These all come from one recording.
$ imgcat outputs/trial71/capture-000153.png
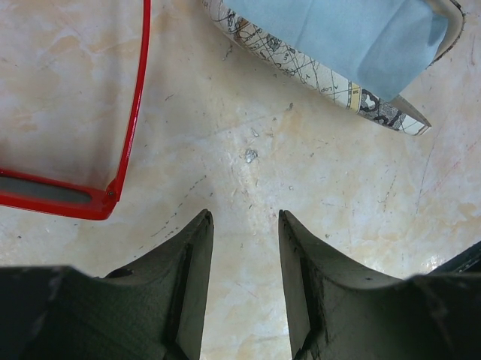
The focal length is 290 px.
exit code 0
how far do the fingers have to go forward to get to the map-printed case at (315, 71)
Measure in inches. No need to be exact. Along the tool axis, the map-printed case at (315, 71) sits beyond the tool tip by 2 inches.
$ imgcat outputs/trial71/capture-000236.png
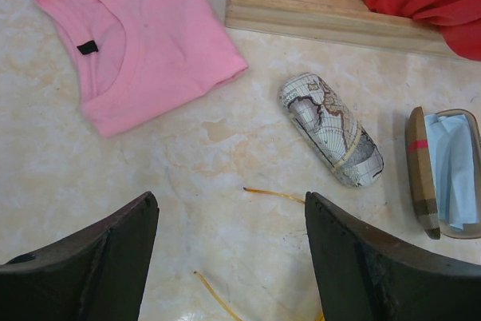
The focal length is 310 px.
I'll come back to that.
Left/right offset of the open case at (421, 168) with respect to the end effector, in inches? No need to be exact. To line the gripper up with the open case at (421, 168), it needs to move 9 inches to the right.
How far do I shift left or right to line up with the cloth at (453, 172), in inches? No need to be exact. The side-to-side move that centers the gripper on the cloth at (453, 172) is 11 inches to the right.
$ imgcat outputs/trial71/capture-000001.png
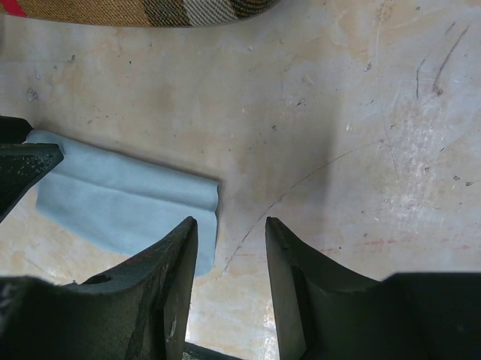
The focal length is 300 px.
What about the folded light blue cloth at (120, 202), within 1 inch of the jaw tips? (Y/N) N
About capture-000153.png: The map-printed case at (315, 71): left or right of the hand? Relative to the end effector, the map-printed case at (315, 71) falls on the right.
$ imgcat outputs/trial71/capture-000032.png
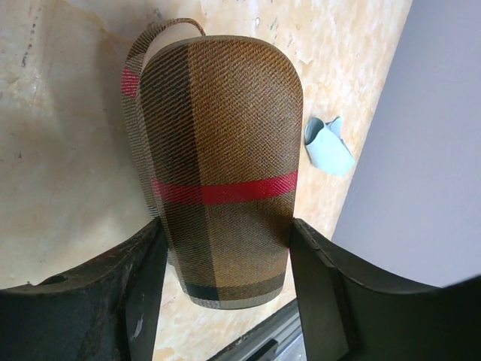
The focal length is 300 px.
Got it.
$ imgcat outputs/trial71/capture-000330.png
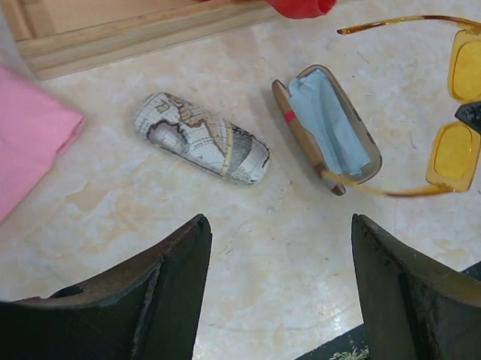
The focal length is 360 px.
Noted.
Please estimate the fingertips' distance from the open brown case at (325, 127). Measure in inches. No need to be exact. Straight-line range from the fingertips to the open brown case at (325, 127): 13 inches.
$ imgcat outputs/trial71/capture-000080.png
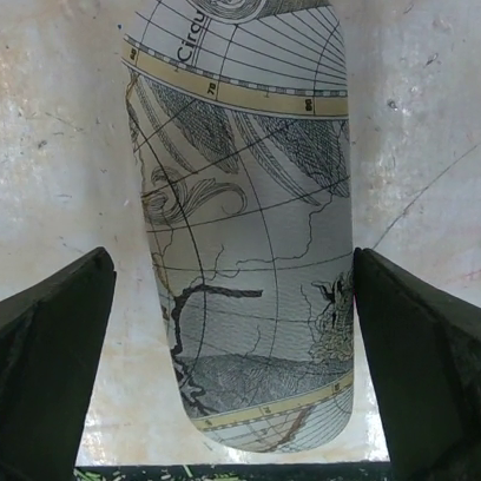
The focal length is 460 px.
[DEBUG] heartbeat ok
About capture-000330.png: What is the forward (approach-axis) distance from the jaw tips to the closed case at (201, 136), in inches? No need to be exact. Along the gripper's pointing direction, the closed case at (201, 136) lies ahead of the fingertips by 8 inches.
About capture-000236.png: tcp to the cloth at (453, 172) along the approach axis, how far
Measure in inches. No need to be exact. The remaining forward travel before the fingers are even with the cloth at (453, 172) is 6 inches.
